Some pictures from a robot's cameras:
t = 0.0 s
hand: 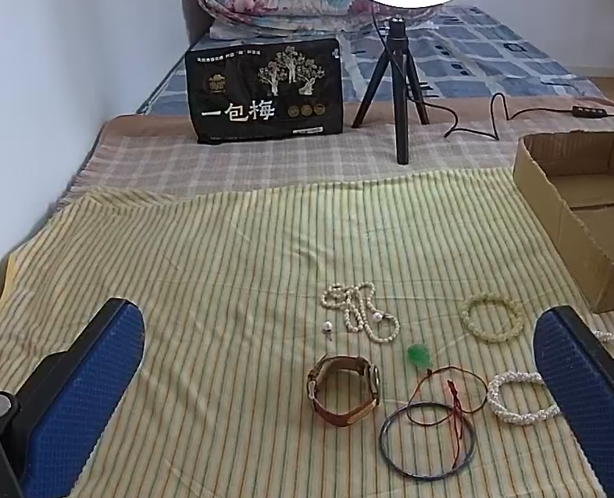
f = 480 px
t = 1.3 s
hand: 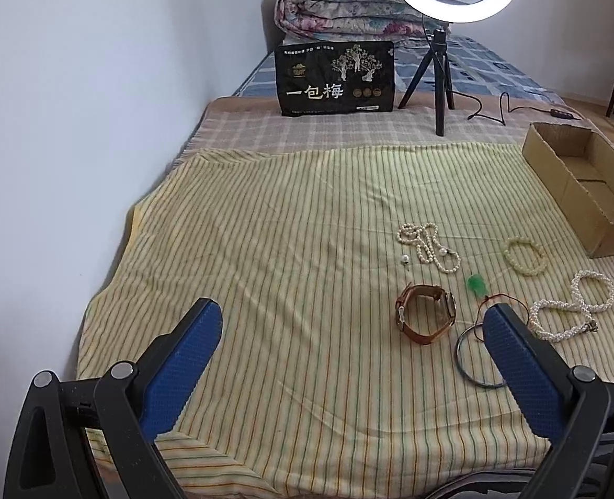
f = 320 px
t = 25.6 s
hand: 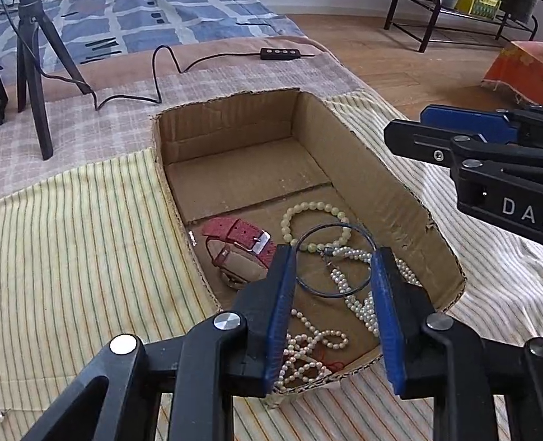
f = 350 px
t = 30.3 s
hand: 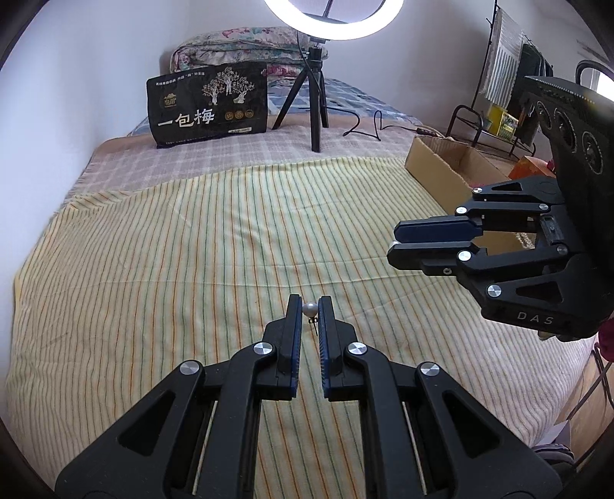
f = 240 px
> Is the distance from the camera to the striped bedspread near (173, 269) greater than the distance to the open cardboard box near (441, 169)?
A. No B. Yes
A.
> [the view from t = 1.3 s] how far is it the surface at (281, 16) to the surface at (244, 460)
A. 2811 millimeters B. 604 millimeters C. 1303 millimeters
C.
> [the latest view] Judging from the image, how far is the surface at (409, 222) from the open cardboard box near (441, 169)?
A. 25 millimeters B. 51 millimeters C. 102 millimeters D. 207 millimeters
D.
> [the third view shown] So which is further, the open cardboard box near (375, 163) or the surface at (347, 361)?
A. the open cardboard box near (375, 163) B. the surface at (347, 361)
A.
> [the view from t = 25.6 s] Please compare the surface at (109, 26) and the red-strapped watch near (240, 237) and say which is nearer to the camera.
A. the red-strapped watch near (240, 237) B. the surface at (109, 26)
A.
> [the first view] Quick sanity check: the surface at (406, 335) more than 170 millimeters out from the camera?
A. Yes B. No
A.
